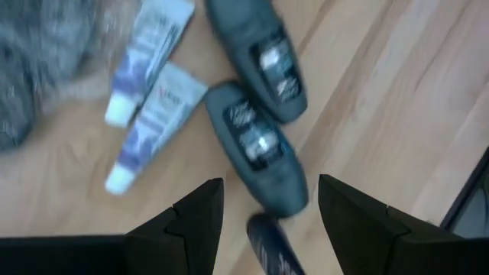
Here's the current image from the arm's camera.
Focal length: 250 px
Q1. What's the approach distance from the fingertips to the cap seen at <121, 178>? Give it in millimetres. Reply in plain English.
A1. The cap seen at <121, 178> lies ahead of the gripper tips, along the gripper axis, by 55 millimetres.

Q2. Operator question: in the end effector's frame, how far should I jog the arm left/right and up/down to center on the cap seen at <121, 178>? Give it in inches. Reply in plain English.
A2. The in-plane displacement from the gripper axis to the cap seen at <121, 178> amounts to 3.8 inches left and 1.1 inches down.

